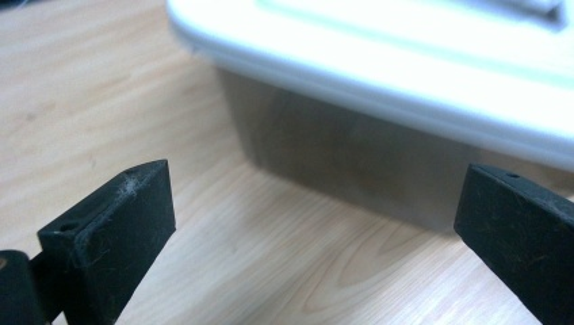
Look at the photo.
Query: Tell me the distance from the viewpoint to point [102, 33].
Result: 33.6cm
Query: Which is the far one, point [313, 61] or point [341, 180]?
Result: point [341, 180]
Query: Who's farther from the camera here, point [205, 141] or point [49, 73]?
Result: point [49, 73]
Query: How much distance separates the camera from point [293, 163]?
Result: 24.8cm
